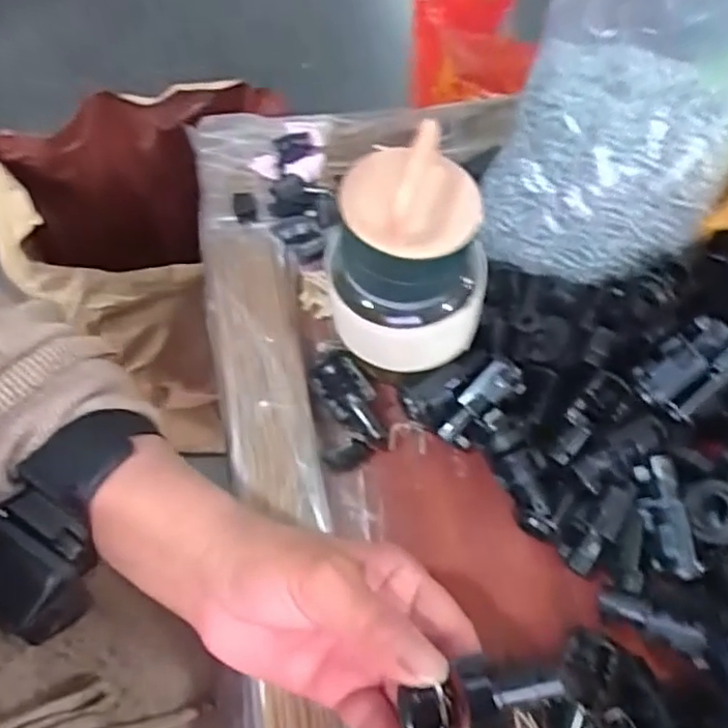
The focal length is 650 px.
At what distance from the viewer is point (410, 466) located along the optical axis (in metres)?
0.344

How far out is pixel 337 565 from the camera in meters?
0.228

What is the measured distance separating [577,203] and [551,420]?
110 millimetres

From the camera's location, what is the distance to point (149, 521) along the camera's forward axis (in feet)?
0.859

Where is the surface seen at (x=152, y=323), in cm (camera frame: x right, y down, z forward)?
(-20.2, -3.7, 66.1)

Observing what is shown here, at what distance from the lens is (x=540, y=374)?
0.337m

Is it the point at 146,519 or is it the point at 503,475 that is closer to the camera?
the point at 146,519

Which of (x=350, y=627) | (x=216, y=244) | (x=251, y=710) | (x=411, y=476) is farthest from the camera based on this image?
(x=216, y=244)

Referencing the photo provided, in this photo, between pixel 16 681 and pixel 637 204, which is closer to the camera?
pixel 16 681

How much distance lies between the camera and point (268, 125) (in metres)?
0.432

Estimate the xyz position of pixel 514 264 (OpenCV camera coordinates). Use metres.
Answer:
(0.085, -0.055, 0.361)

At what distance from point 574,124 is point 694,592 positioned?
0.745ft

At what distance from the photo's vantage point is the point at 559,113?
32.4cm

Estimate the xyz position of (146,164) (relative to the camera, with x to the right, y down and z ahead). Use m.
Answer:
(-0.239, -0.222, 0.770)

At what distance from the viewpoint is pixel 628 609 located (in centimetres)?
27.6

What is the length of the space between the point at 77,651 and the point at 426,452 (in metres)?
0.186

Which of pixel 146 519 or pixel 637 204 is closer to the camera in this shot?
pixel 146 519

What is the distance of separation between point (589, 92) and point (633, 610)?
0.252 metres

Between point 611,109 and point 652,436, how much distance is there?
0.160 meters

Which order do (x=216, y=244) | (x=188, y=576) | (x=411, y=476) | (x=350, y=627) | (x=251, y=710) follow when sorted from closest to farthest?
(x=350, y=627)
(x=188, y=576)
(x=251, y=710)
(x=411, y=476)
(x=216, y=244)

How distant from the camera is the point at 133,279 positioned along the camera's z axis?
60.5 centimetres

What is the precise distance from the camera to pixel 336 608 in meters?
0.223

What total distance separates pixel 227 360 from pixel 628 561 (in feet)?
0.758
